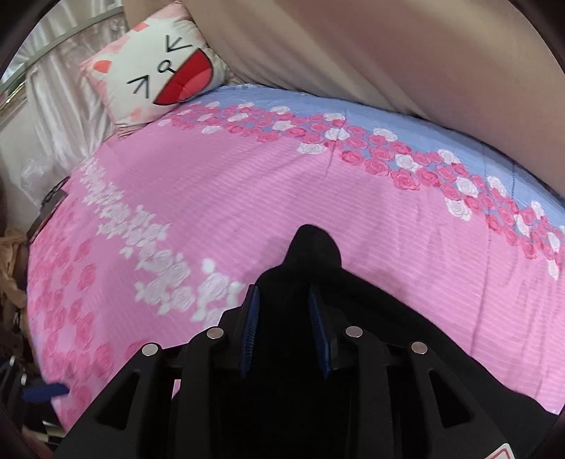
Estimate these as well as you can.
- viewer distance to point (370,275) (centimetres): 15
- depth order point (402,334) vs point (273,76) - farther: point (273,76)
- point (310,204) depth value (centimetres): 20
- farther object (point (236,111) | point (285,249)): point (236,111)
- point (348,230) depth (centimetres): 18
